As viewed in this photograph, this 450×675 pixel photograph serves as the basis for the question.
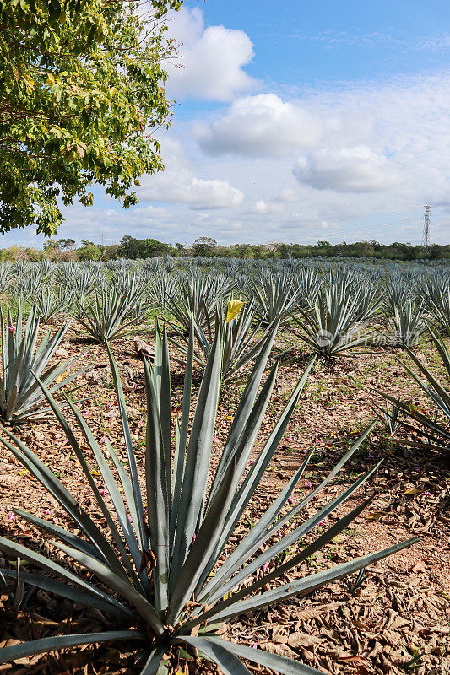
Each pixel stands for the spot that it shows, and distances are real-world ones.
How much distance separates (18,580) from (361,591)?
164cm

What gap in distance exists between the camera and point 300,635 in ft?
6.03

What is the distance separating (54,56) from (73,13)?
2.54 m

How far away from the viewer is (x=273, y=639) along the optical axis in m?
1.79

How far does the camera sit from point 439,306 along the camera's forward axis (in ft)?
27.8

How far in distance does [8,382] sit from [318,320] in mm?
4202

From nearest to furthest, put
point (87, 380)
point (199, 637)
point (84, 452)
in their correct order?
point (199, 637) → point (84, 452) → point (87, 380)

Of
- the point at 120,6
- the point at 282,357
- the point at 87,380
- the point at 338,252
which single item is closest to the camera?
the point at 87,380

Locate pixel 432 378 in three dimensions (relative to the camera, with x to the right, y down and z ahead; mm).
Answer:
(1632, 322, 3230)

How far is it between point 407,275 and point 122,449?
15.2 m

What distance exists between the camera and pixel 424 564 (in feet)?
7.73

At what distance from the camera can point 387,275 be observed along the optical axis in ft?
54.0

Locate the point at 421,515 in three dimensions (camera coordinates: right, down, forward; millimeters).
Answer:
(1338, 1214, 2797)

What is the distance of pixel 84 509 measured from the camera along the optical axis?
8.48 ft

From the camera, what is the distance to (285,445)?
12.9 ft

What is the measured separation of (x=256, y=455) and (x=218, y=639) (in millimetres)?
2336

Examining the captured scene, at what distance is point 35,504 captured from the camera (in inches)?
101

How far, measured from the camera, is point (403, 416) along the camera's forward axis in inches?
164

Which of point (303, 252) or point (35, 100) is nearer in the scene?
point (35, 100)

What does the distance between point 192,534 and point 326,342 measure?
4.87 meters

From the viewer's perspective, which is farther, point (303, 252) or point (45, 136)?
point (303, 252)

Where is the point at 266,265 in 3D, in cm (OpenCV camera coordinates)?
(224, -390, 2222)
